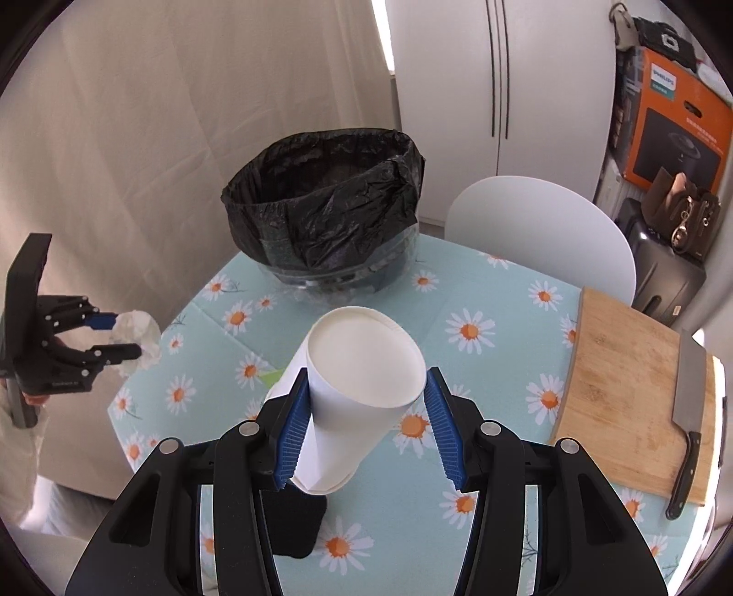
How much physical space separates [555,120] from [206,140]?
1.257 meters

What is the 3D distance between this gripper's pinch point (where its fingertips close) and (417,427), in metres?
0.179

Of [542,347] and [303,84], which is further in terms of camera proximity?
[303,84]

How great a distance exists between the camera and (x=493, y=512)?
0.043m

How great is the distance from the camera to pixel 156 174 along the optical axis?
1.486 ft

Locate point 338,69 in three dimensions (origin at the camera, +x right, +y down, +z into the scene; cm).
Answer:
(-9.8, -83.7, 74.4)

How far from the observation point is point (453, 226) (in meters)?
0.519

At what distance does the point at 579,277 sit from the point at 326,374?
0.500 m

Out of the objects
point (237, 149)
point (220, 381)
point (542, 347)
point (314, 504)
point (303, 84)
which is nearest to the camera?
point (314, 504)

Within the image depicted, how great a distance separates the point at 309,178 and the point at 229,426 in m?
0.393

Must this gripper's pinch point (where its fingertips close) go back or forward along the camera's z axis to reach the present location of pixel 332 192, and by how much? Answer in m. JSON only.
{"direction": "forward", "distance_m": 0.098}

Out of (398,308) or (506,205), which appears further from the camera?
(506,205)

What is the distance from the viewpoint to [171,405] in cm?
32.9

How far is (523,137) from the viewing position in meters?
0.932

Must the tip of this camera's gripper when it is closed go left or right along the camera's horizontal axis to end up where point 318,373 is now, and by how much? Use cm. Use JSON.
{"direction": "left", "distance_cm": 1.7}

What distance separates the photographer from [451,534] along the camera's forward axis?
195 mm

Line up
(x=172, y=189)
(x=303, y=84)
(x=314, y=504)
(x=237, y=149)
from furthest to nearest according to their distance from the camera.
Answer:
(x=303, y=84) → (x=237, y=149) → (x=172, y=189) → (x=314, y=504)

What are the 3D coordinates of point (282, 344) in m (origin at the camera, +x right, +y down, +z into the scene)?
(-0.113, 0.053, 0.369)

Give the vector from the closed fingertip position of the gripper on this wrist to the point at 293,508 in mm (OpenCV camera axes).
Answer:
(-65, 142, 66)

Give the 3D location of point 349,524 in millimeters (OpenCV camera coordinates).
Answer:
(-16, 217, 218)

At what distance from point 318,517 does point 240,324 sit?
0.298 meters

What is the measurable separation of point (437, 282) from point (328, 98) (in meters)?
0.820

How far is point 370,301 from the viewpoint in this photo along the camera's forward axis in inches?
15.30

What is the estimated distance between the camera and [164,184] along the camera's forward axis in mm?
482

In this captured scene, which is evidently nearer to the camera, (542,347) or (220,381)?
(542,347)

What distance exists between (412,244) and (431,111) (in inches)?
44.36

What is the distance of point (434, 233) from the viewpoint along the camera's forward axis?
1.579 metres
